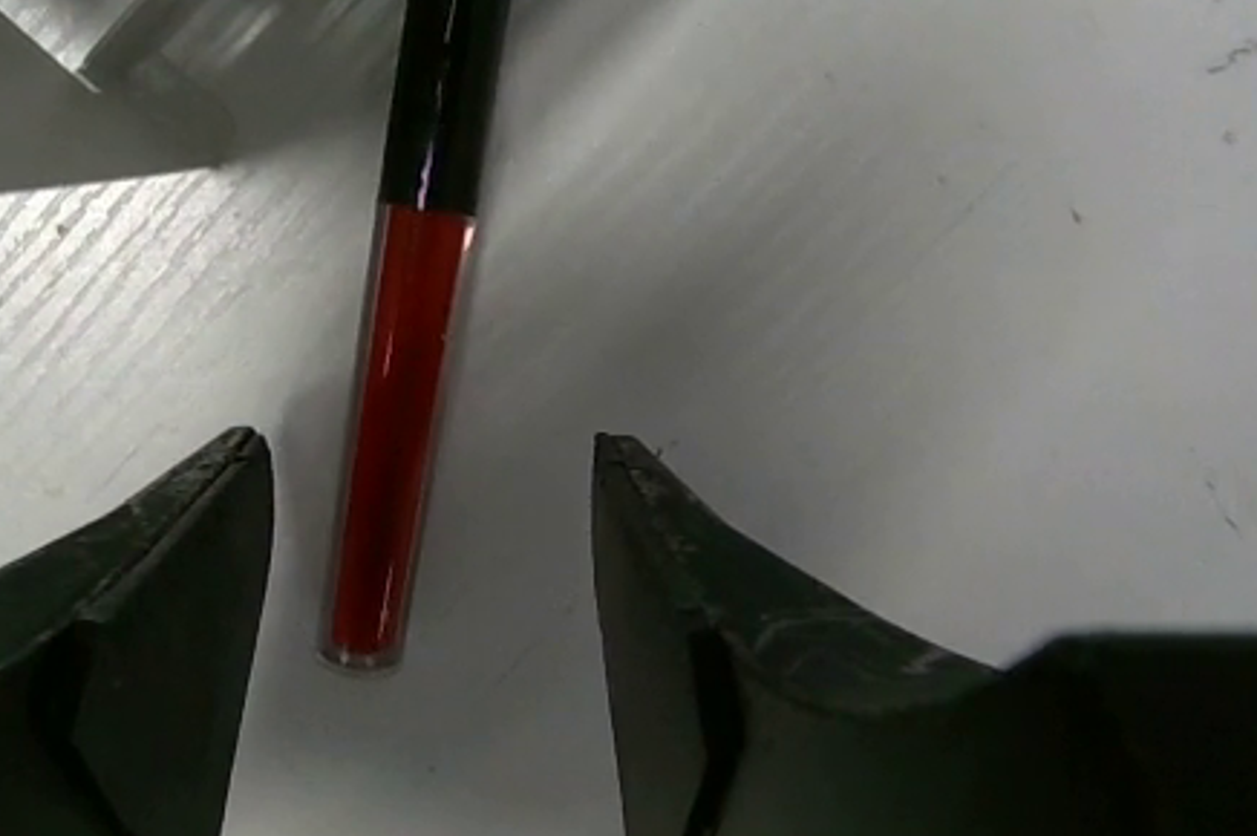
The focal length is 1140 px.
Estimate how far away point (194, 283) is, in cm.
15.9
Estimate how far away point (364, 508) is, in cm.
15.7
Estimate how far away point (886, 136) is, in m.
0.16
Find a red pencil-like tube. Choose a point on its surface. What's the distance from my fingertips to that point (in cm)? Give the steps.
Where the fingertips would meet: pixel (427, 458), depth ≈ 14.9 cm
Red pencil-like tube: pixel (448, 38), depth ≈ 14.5 cm
Ahead = object depth - fingertip depth = 14.5 - 14.9 = -0.4 cm
Right of the fingertips ≈ 0.3 cm
Down from the fingertips ≈ -5.4 cm
Straight-line distance = √(ahead² + right² + down²) = √((-0.4)² + 0.3² + (-5.4)²) = 5.4 cm
